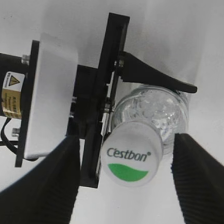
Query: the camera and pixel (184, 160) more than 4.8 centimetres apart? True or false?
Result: True
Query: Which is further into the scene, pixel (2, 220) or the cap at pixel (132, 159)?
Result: The cap at pixel (132, 159)
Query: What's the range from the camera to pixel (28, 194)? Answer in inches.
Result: 3.0 inches
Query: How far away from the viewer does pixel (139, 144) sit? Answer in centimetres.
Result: 12.9 centimetres
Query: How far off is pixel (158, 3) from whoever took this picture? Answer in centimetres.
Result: 26.5 centimetres
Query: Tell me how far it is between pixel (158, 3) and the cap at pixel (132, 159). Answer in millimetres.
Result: 199 millimetres
